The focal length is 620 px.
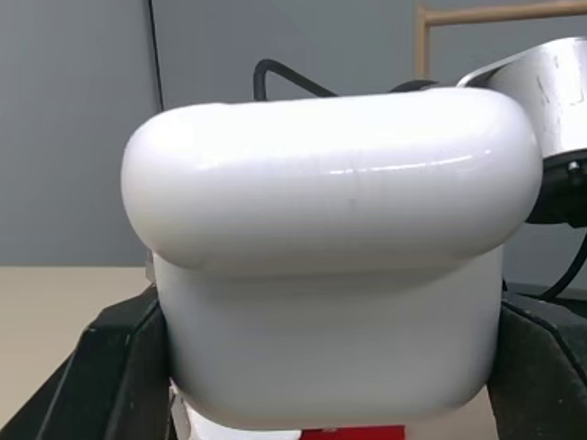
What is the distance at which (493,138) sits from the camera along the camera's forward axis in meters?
0.075

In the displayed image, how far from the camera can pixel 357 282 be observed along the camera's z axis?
8.3 centimetres

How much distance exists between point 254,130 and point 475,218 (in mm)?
28

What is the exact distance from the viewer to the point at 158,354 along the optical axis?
89mm

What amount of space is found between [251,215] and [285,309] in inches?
0.69

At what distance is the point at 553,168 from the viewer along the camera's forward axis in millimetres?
279

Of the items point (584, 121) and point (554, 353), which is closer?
point (554, 353)

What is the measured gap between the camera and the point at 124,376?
7.3cm

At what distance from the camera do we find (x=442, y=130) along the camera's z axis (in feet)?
0.246

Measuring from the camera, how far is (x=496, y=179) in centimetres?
7.4

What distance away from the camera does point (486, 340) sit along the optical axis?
0.293 ft

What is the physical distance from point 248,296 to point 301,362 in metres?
0.013

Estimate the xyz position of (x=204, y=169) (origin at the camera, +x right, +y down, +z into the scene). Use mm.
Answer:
(-11, -6, 73)

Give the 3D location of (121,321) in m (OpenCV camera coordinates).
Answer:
(-0.024, 0.014, 0.084)

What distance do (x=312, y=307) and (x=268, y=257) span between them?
0.041 feet

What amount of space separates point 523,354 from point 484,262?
1.5 centimetres

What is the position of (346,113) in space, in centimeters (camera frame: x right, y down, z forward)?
(0.6, -1.3, 7.8)

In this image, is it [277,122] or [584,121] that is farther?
[584,121]

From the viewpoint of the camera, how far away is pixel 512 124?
0.253 ft

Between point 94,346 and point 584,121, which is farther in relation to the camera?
point 584,121
